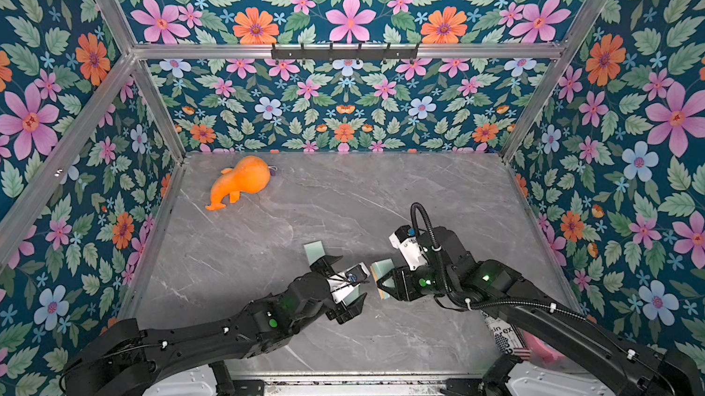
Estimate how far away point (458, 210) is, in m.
1.080
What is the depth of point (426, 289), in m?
0.666
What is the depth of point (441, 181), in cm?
115.4
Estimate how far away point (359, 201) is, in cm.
109.8
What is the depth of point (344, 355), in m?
0.813
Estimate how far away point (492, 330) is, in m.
0.823
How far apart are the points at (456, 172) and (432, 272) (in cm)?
61.2
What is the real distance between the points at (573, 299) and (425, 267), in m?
0.574
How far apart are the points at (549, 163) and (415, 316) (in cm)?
63.1
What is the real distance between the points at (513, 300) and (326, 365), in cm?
47.1
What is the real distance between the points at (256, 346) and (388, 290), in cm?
30.5
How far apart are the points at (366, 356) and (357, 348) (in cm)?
2.6
